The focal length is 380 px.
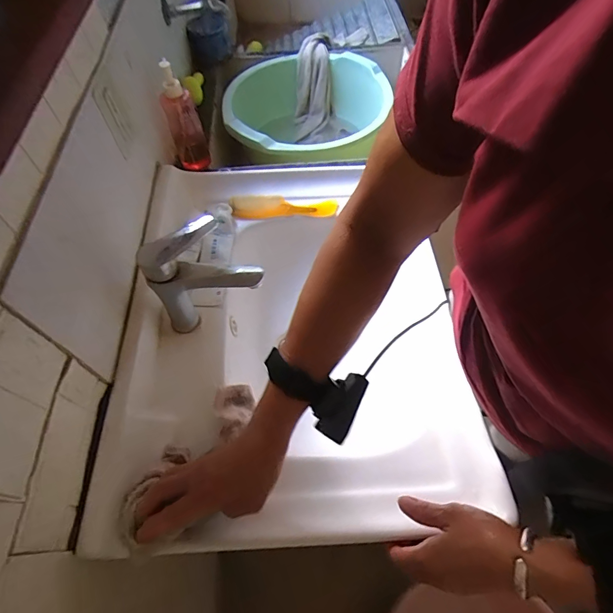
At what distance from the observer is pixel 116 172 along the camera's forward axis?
22.87 inches

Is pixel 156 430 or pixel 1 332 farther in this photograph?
pixel 156 430

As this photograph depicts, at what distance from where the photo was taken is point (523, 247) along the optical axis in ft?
0.629

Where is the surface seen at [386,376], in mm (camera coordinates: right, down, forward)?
(110, 97, 526)

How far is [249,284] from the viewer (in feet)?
1.589

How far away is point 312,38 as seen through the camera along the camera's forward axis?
1.003 m

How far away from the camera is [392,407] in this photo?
20.12 inches

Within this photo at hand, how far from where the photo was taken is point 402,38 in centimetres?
101.9

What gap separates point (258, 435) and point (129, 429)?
0.627 feet

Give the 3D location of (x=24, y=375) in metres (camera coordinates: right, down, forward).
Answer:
(-0.248, 0.061, 0.336)

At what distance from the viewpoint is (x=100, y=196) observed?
1.978ft

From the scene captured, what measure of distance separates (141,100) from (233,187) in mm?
197

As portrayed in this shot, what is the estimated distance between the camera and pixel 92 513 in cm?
40.2

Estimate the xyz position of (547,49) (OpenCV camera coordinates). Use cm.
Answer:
(8.8, -9.3, 13.9)

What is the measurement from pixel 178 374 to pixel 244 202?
334 mm

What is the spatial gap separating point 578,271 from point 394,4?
4.316ft

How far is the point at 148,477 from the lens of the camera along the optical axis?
1.376 feet

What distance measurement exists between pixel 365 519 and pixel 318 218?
1.560 ft

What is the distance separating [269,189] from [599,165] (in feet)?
1.966

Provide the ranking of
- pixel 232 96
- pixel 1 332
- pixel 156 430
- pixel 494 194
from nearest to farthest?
1. pixel 494 194
2. pixel 1 332
3. pixel 156 430
4. pixel 232 96

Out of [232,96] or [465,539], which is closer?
[465,539]

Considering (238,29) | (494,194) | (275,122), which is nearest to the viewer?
(494,194)

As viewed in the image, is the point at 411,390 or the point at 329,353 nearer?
the point at 329,353
